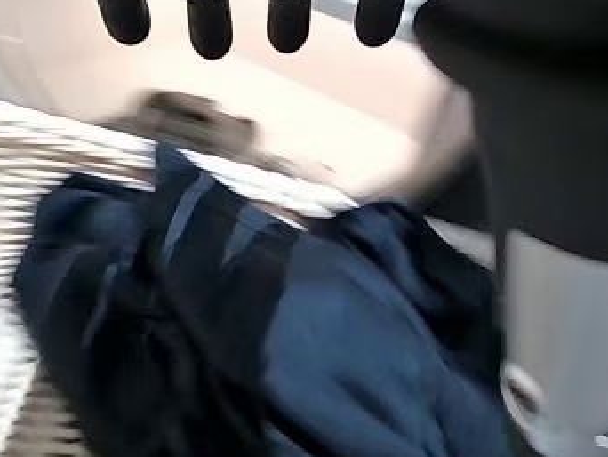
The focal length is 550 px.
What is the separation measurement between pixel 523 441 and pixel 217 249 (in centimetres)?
12.1

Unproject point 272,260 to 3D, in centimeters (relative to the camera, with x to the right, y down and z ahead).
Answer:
(-1.1, 1.1, 18.8)

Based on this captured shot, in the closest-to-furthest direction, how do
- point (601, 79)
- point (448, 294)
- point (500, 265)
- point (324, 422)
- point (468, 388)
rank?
point (601, 79) → point (500, 265) → point (324, 422) → point (468, 388) → point (448, 294)

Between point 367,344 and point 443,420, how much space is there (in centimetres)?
3.5

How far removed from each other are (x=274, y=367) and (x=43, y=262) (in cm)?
10.0

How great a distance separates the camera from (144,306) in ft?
0.61

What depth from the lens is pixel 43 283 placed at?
0.647ft

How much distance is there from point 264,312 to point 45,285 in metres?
0.08

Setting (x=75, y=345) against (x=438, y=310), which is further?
(x=438, y=310)

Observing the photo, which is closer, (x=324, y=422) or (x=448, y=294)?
(x=324, y=422)

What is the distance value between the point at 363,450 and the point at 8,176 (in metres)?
0.16

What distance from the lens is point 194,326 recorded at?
7.07 inches

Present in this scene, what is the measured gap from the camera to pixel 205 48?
0.16m

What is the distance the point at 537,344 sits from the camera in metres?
0.07

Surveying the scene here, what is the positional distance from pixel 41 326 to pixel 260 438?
8.9 cm

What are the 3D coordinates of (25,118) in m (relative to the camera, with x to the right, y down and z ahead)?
(-0.107, -0.043, 0.200)

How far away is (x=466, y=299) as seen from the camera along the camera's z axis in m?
0.24

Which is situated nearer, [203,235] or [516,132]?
[516,132]

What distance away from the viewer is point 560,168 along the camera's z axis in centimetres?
5.8

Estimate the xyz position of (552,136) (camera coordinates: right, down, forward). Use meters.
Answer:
(0.023, -0.009, 0.056)

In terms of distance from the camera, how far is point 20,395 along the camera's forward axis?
0.620 feet

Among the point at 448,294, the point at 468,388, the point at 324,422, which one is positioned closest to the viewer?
the point at 324,422

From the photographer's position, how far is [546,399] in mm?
79
